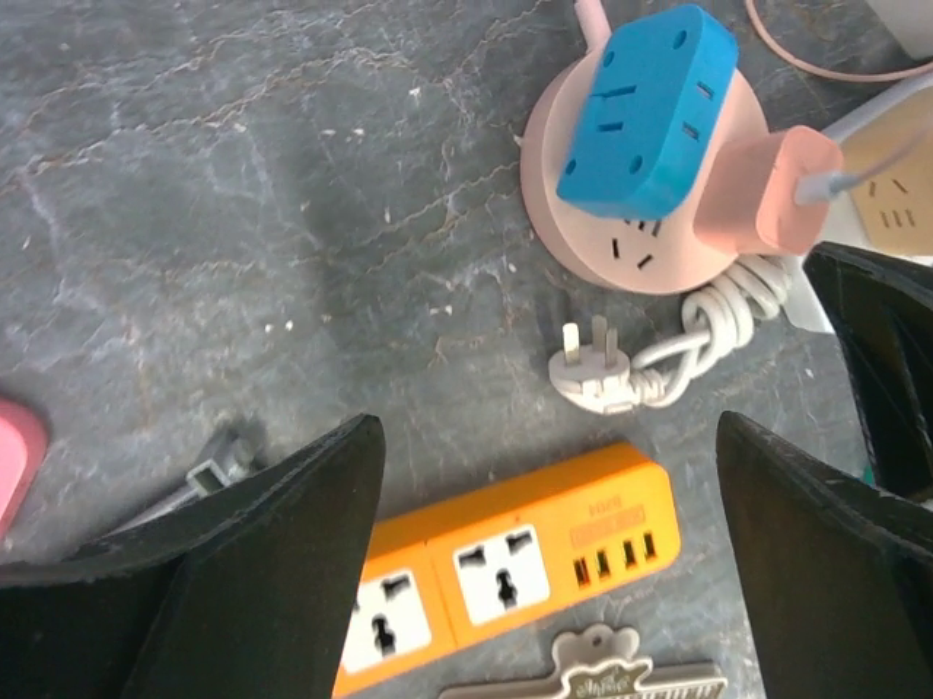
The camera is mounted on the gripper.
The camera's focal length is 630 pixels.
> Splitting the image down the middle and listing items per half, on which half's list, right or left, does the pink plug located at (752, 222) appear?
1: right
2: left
1
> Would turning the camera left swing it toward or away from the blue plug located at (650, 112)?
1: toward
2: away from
2
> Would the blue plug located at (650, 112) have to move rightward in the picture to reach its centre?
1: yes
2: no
2
